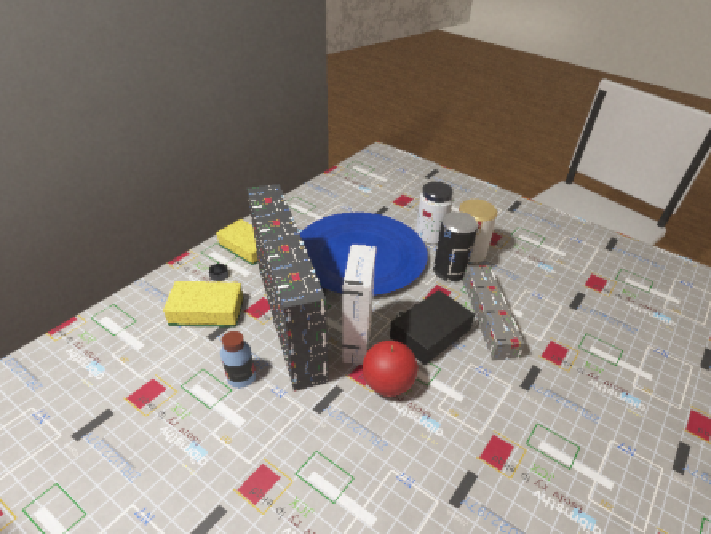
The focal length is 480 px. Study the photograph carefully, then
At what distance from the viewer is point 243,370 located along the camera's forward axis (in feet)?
2.269

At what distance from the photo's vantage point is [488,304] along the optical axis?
0.811 metres

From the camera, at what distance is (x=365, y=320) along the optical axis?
27.09 inches

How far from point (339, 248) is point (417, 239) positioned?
16.3cm

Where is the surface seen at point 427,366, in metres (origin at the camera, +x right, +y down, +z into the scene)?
(0.116, 0.161, 0.752)

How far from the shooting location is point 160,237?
114.0 centimetres

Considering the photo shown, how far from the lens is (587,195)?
1.834 m

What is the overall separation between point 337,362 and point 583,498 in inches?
15.71

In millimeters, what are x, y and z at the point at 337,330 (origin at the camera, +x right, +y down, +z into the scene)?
(-30, 109, 810)

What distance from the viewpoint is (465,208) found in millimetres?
912

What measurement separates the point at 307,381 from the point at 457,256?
0.361 m

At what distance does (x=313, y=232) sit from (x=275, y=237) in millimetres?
297

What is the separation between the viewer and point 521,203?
114.0 cm

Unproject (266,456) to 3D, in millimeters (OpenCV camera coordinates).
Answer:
(-121, 256, 629)

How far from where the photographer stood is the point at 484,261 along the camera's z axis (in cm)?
96.6

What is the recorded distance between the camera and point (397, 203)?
1.123 meters

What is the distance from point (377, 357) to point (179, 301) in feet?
1.161

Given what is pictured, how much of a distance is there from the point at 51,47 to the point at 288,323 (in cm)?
62.0
